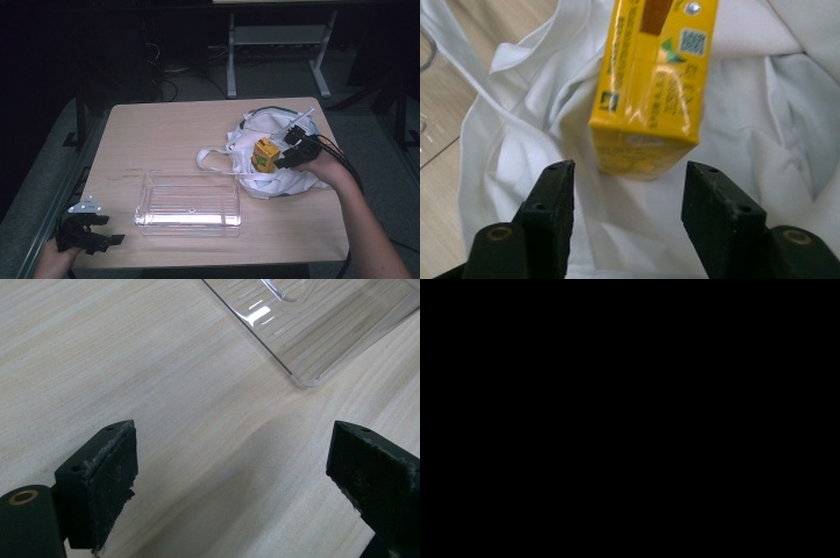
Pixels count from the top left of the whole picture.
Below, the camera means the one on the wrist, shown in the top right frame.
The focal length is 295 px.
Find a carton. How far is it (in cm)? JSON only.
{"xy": [655, 74], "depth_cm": 10.7}
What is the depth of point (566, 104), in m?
0.18
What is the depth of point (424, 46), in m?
0.23
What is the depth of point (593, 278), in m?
0.12
